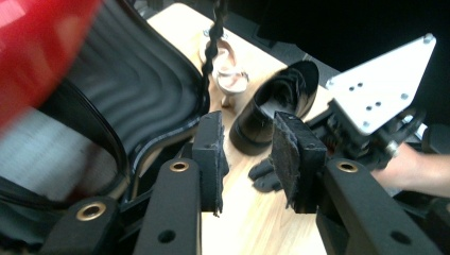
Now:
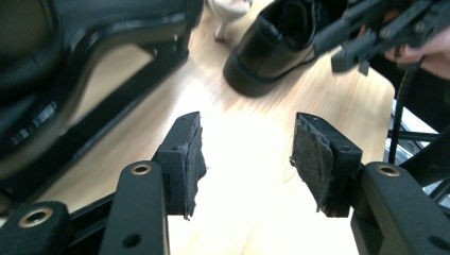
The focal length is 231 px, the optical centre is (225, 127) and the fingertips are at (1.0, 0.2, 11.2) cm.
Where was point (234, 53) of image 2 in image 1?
[236, 123]
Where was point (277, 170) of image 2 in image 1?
[275, 217]
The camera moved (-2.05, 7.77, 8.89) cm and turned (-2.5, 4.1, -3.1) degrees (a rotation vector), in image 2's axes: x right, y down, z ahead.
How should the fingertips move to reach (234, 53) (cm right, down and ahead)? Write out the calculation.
Match in image 1: (236, 123)
Lens distortion: small
Without the rotation = (236, 123) rotated by (2.5, -4.1, 3.1) degrees = (220, 113)
Shift in y = 113 - 53 = 60 px
Pixels from centre = 113 - 127 = -14 px
Depth = (focal length * move down - pixels from centre * move ahead) / shift = (231 * 7.77 - (-14) * 8.89) / 60 = (1794.87 - (-124.46)) / 60 = 1919.33 / 60 = 32.0 cm
Right of the camera = (x - centre x) * depth / focal length = (234 - 225) * 32.0 / 231 = 1.2 cm
Down from the camera = (y - centre y) * depth / focal length = (53 - 127) * 32.0 / 231 = -10.3 cm
Offset = (right, down, depth) - fingertips = (1.2, -10.3, 32.0) - (1.0, 0.2, 11.2) = (0.2, -10.5, 20.8) cm
Between the fingers? no
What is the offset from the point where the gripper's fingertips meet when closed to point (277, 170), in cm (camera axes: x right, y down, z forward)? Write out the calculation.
Match in image 1: (275, 217)
Lens distortion: small
Without the rotation = (275, 217) rotated by (2.5, -4.1, 3.1) degrees = (253, 207)
Shift in y = 207 - 170 = 37 px
Pixels from centre = 207 - 127 = 80 px
Depth = (focal length * move down - pixels from centre * move ahead) / shift = (231 * 7.77 - 80 * 8.89) / 37 = (1794.87 - 711.2) / 37 = 1083.67 / 37 = 29.3 cm
Right of the camera = (x - centre x) * depth / focal length = (277 - 225) * 29.3 / 231 = 6.6 cm
Down from the camera = (y - centre y) * depth / focal length = (170 - 127) * 29.3 / 231 = 5.5 cm
Offset = (right, down, depth) - fingertips = (6.6, 5.5, 29.3) - (1.0, 0.2, 11.2) = (5.6, 5.3, 18.1) cm
Between the fingers? no
